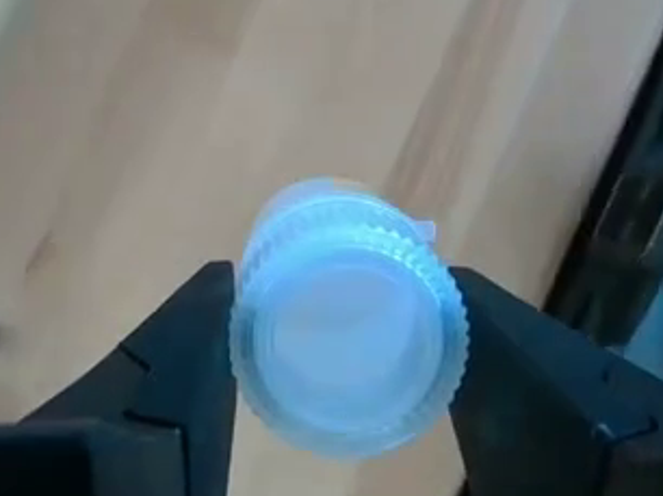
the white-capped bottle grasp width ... 3.0 cm.
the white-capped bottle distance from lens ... 8.8 cm.
